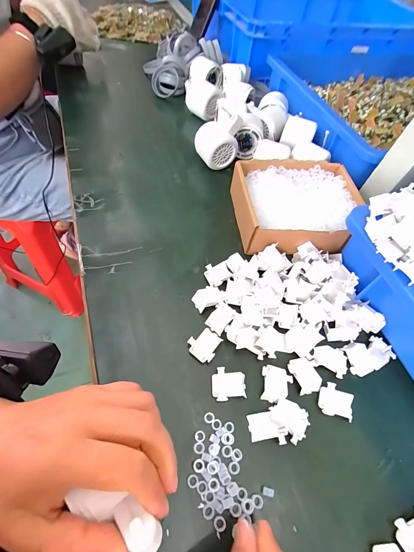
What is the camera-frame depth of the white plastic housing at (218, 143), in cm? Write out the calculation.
Edges: (198, 129), (232, 163)
Real size across the line of sight ≈ 7.8 cm
Size in pixels = √((232 - 198)² + (163 - 129)²) = 48 px
Focal length ≈ 270 px
Depth = focal length × real size / size in pixels = 270 × 7.8 / 48 = 43.9 cm
